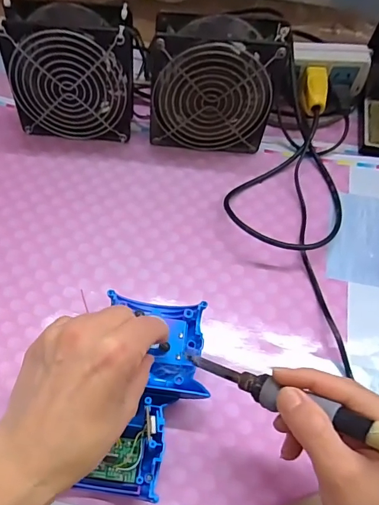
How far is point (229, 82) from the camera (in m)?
0.40
